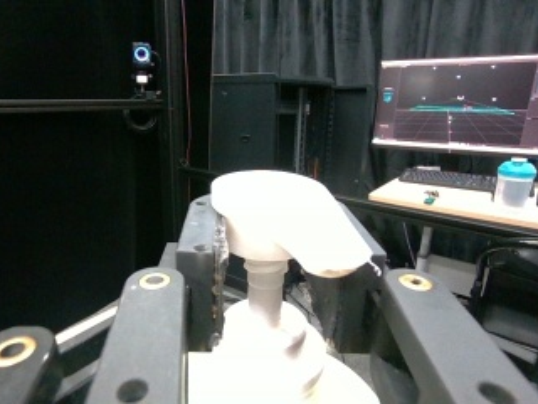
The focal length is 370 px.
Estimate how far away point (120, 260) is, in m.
1.719
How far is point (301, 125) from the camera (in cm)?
217.0
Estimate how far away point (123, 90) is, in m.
1.514
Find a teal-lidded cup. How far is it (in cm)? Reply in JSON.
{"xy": [515, 180], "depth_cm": 103.5}
